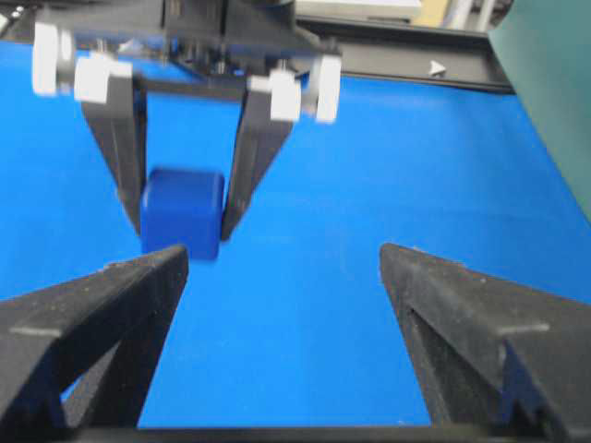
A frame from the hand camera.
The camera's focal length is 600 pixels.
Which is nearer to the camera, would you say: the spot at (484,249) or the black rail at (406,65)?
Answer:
Should be the spot at (484,249).
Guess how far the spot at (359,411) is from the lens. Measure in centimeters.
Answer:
I'd estimate 41.8cm.
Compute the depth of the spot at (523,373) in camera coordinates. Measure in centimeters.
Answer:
Estimated at 7.9cm.
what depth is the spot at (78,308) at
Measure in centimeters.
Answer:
Approximately 10.0cm.
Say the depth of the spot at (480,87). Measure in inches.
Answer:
Close to 30.8in.
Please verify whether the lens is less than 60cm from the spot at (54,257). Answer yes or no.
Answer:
Yes.
